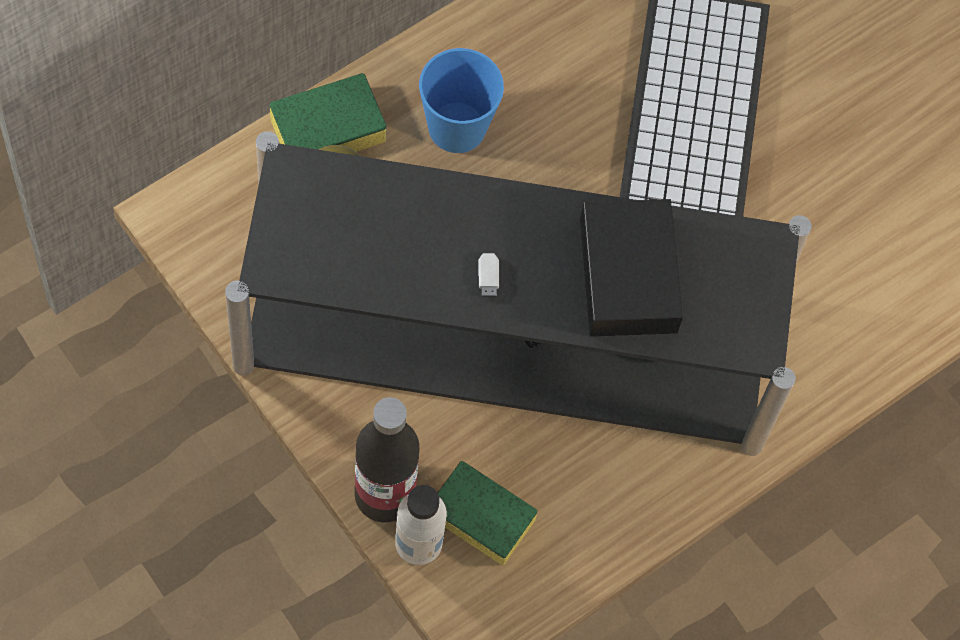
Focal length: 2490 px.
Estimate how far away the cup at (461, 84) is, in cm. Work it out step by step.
Actual span: about 10.5 cm
Opposite edges: (435, 142), (477, 51)
Span in the image = sqrt((477 - 435)^2 + (142 - 51)^2) = 100 px
Distance = focal length * actual span / span in the image = 2490 * 10.5 / 100 = 261.4 cm
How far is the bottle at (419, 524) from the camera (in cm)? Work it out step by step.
Actual span: about 4.4 cm
Opposite edges: (397, 522), (444, 527)
Span in the image = sqrt((444 - 397)^2 + (527 - 522)^2) = 47 px
Distance = focal length * actual span / span in the image = 2490 * 4.4 / 47 = 233.1 cm
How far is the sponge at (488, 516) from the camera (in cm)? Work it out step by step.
Actual span: about 9.3 cm
Opposite edges: (442, 486), (521, 538)
Span in the image = sqrt((521 - 442)^2 + (538 - 486)^2) = 95 px
Distance = focal length * actual span / span in the image = 2490 * 9.3 / 95 = 243.8 cm
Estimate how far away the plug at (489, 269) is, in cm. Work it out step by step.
Actual span: about 4.2 cm
Opposite edges: (489, 253), (489, 296)
Span in the image = 296 - 253 = 43 px
Distance = focal length * actual span / span in the image = 2490 * 4.2 / 43 = 243.2 cm
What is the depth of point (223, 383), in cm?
328.9
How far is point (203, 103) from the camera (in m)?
3.071
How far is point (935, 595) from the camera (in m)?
3.232
